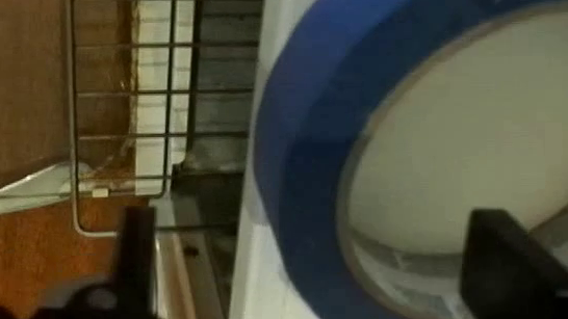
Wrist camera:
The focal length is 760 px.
[INFO] sensor-to-point (63, 168) distance: 15.7 in
[INFO] point (138, 71) observed depth: 14.0 in
[INFO] camera-nearest of point (499, 309) and point (62, 117): point (499, 309)
[INFO] farther from lens, point (217, 254) or point (538, 255): point (217, 254)
[INFO] point (165, 60) range from camera: 13.9 in
